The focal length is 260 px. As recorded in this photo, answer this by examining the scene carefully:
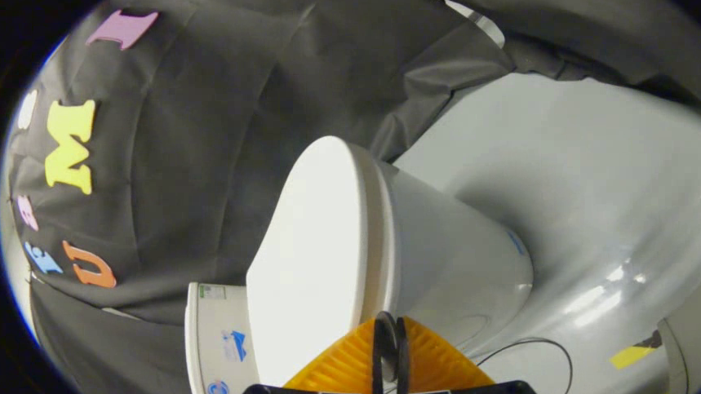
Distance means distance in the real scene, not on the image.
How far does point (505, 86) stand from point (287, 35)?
652 mm

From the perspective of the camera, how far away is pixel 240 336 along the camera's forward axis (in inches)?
17.88

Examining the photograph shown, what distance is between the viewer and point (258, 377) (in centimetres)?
37.7

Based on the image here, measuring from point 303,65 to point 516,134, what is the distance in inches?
25.51

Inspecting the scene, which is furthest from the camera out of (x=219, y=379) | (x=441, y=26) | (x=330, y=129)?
(x=330, y=129)

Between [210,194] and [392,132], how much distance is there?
0.712m

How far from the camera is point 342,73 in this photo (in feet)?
2.463

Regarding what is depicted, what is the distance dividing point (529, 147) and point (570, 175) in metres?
0.136

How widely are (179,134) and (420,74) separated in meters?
0.806

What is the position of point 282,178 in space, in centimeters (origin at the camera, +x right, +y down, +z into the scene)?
(-25.5, -8.2, 96.4)

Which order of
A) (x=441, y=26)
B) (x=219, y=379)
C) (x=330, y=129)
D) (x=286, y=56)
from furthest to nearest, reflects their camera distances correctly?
(x=330, y=129)
(x=286, y=56)
(x=441, y=26)
(x=219, y=379)

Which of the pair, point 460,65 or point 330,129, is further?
point 330,129

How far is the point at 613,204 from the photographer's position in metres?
0.269

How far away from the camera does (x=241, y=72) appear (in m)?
0.678

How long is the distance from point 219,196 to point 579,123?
110.4 cm

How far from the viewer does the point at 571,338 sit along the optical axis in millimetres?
242

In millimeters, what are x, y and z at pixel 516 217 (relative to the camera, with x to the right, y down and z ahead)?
(333, 43, 452)

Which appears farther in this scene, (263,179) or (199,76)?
(263,179)

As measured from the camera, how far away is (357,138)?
95.0 centimetres

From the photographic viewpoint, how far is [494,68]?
0.588 metres

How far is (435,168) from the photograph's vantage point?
2.440ft

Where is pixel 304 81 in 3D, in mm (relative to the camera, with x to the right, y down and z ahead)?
(-159, -423, 761)

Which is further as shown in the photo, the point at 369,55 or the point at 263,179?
the point at 263,179
